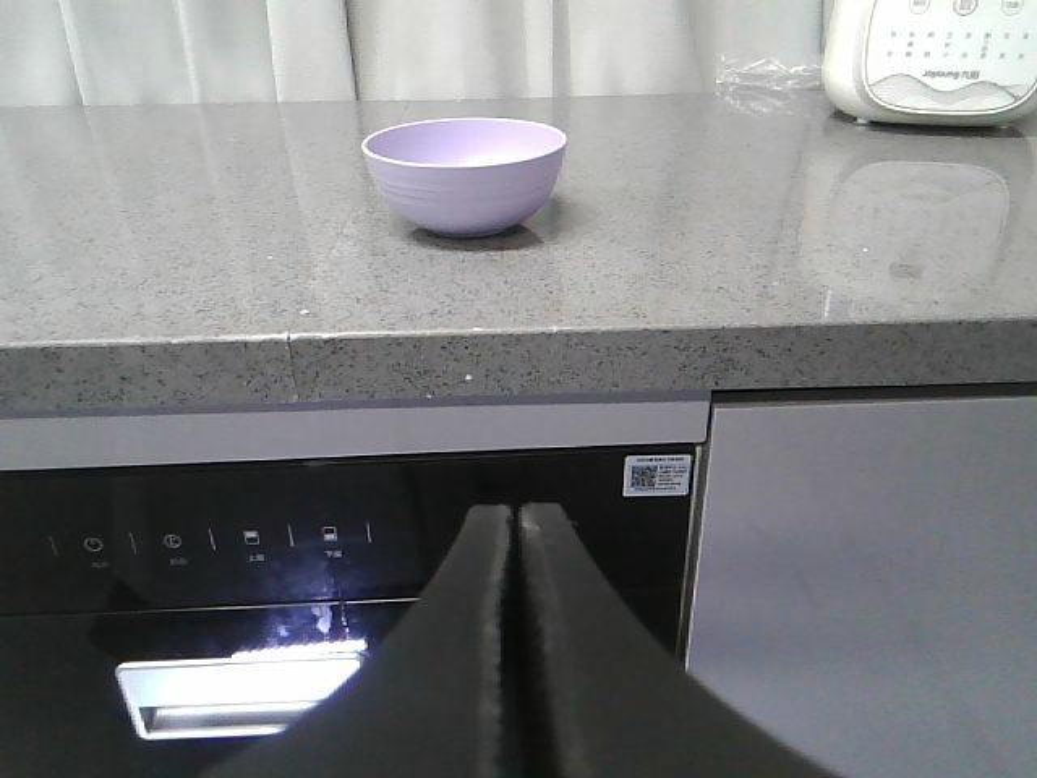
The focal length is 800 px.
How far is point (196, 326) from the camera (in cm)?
42.6
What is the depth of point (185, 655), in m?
0.544
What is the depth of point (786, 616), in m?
0.538
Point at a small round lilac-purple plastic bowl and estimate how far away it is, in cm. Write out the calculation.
Location: (473, 177)
Endpoints: (373, 176), (558, 176)
Size in the image = 558 - 373 = 185 px
Actual size: about 11.7 cm
Depth = focal length * actual size / size in the image = 800 * 11.7 / 185 = 50.6 cm
